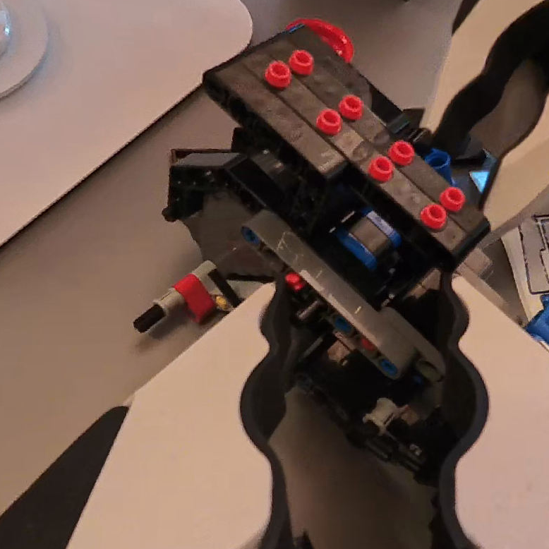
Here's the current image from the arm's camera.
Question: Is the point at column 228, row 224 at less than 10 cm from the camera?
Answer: No

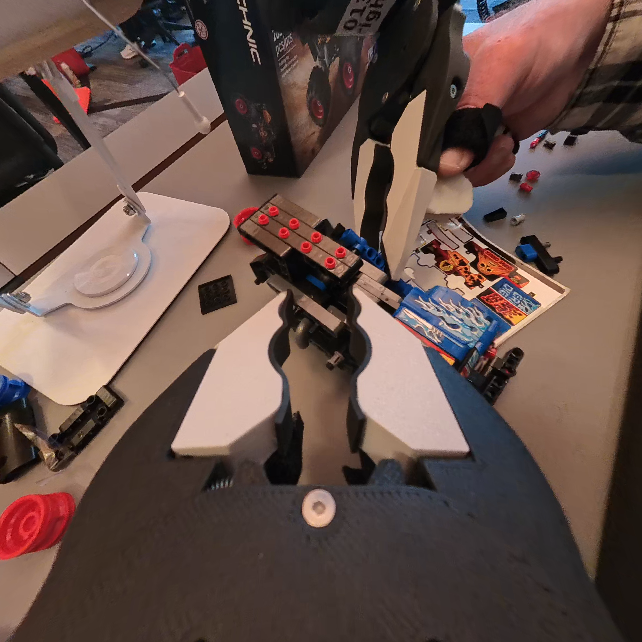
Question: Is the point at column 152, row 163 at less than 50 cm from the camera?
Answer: Yes

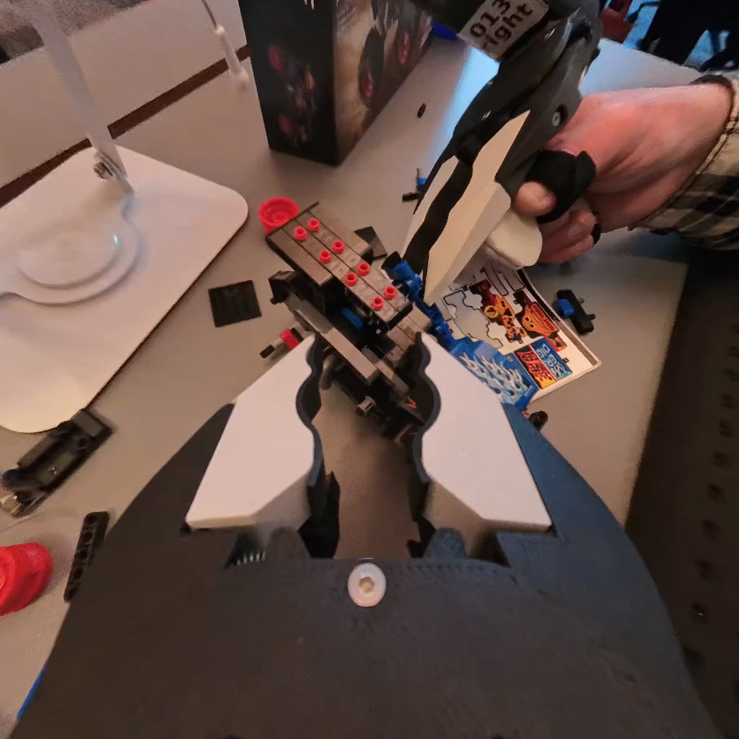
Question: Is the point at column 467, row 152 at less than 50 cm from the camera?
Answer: Yes

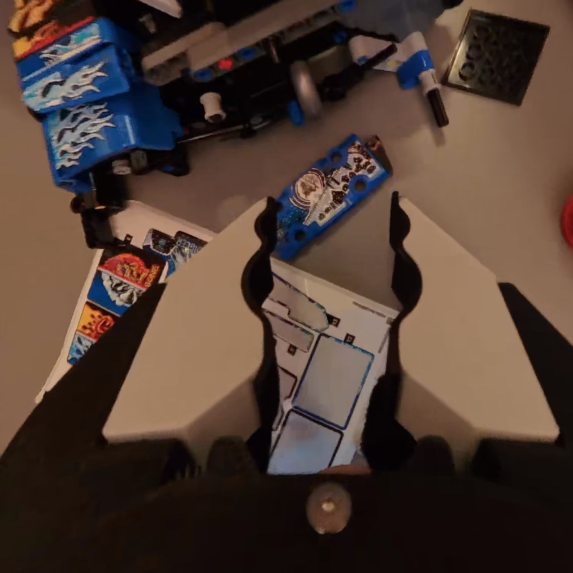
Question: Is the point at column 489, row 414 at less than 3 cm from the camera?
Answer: No

